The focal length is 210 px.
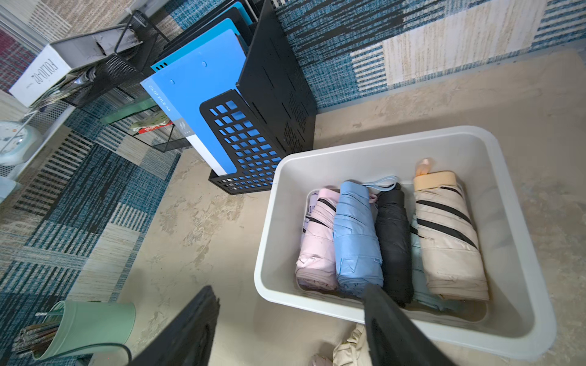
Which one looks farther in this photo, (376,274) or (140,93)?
(140,93)

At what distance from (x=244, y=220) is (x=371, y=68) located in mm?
478

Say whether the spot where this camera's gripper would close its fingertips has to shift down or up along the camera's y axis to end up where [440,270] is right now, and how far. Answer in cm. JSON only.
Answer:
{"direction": "down", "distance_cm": 5.1}

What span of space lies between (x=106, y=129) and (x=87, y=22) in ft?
1.048

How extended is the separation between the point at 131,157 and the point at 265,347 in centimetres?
77.2

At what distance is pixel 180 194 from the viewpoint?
2.454ft

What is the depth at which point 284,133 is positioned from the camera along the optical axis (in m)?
0.404

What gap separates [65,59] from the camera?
36.5cm

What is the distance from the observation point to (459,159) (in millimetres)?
281

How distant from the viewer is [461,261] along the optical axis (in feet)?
0.806

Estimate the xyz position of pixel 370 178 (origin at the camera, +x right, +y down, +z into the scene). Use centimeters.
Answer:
(14.2, -0.5, 36.3)

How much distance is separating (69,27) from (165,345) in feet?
2.684

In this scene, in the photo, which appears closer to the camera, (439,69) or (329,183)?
(329,183)

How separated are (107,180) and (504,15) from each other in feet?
3.656

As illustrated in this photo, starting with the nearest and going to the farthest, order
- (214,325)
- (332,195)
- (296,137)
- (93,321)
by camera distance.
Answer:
(214,325), (332,195), (296,137), (93,321)

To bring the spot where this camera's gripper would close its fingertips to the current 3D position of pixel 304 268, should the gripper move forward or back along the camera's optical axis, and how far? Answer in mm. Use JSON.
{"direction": "forward", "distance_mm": 223}

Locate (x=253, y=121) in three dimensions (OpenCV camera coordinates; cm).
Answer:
(-5.9, -9.3, 34.2)

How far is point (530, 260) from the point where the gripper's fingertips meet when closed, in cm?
22.2

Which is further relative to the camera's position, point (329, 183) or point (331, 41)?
point (331, 41)

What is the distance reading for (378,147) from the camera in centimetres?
29.9

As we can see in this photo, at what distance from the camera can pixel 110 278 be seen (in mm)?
695

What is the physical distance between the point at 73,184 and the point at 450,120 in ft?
3.356

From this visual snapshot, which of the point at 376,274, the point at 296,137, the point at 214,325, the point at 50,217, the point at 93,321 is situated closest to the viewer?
the point at 214,325

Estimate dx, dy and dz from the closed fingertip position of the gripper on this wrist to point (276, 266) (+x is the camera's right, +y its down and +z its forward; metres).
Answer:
(-0.021, 0.074, 0.226)

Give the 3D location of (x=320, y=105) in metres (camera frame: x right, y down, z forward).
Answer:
(0.091, -0.211, 0.612)

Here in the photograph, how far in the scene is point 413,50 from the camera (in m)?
0.454

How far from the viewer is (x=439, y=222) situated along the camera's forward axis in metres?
0.272
